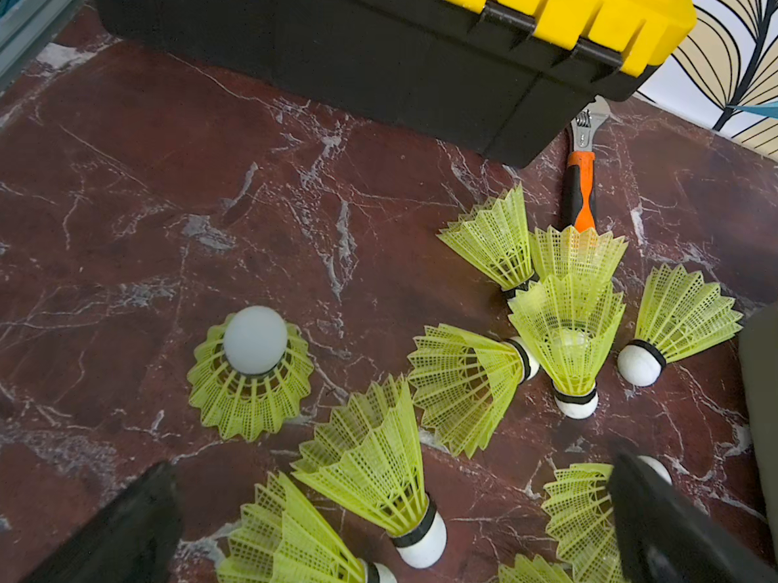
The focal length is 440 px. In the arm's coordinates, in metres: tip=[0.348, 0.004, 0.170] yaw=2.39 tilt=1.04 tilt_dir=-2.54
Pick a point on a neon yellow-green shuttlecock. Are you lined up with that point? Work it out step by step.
Neon yellow-green shuttlecock: at (486, 235)
Spot straight below the gripper: (304, 492)
Gap right in the image ≈ 0.098 m
Gap up in the image ≈ 0.131 m
Image right, in the arm's axes = (cos(yaw), sin(yaw)) = (cos(2.39), sin(2.39)) = (-0.731, 0.683)
Image up, in the arm's axes = (-sin(yaw), cos(yaw)) = (-0.683, -0.731)
Move = gap right * image right + gap up * image up = 0.098 * (-0.731, 0.683) + 0.131 * (-0.683, -0.731) = (-0.161, -0.029) m
Goal = tip + move = (0.348, 0.004) + (-0.161, -0.029) = (0.187, -0.025) m
Length of the move = sqrt((-0.161)^2 + (-0.029)^2) = 0.164 m
Lined up (within 0.02 m)? 0.164 >= 0.02, so no
